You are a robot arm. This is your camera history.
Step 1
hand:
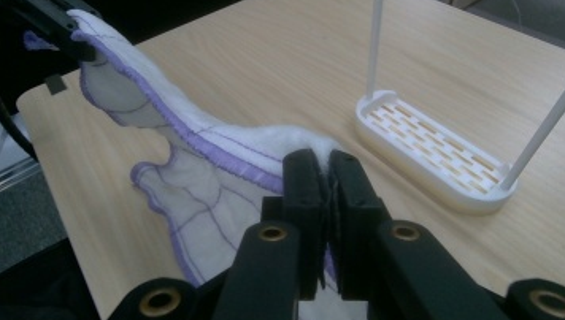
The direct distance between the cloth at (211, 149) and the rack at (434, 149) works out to 10.9 in.
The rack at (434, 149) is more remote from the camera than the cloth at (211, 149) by 8.5 in.
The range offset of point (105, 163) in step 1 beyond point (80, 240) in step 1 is 2.2 in.
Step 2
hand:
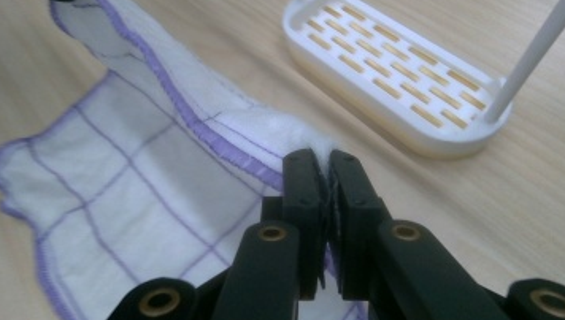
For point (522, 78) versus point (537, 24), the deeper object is point (537, 24).
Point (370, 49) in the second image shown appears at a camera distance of 9.5 in.
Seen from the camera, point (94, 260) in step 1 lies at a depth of 11.7 in.
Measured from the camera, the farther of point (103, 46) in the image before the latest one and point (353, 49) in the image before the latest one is point (353, 49) in the image before the latest one.
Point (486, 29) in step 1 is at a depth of 18.9 in.
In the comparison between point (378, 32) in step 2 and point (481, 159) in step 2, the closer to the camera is point (481, 159) in step 2.
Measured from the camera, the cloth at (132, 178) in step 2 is 9.6 in away.
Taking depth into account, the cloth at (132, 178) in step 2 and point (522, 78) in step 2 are 9.3 in apart.
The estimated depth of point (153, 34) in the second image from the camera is 6.2 in.
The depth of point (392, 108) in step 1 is 14.8 in.
